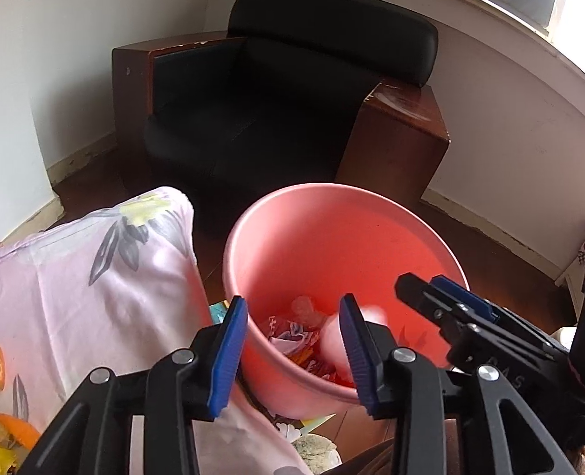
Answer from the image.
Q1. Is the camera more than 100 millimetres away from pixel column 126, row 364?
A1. Yes.

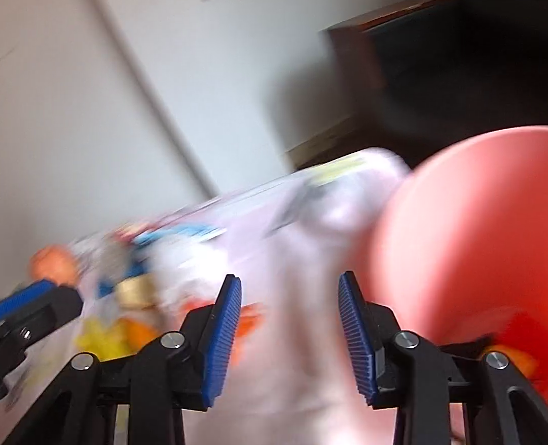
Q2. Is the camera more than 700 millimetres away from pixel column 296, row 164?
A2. Yes.

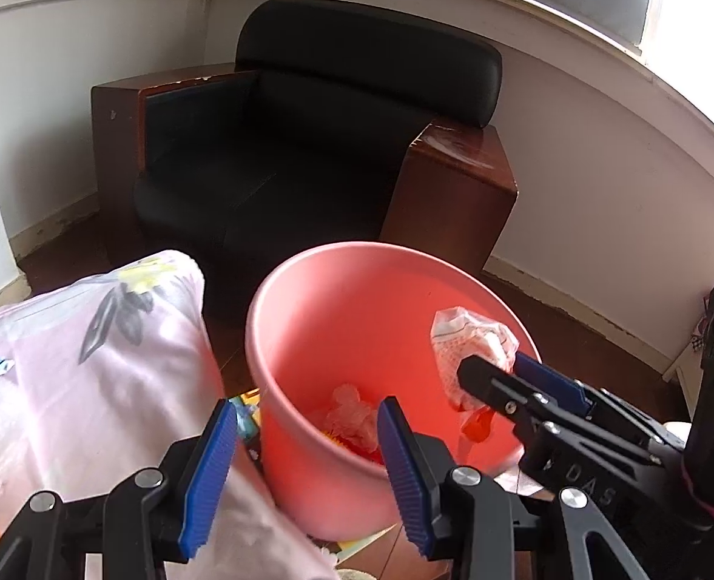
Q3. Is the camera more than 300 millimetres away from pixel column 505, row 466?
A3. No.

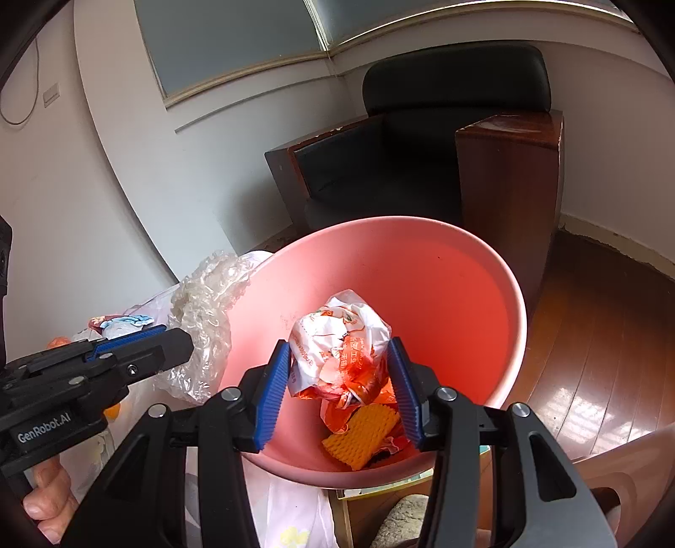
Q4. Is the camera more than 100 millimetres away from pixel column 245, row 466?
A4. Yes.

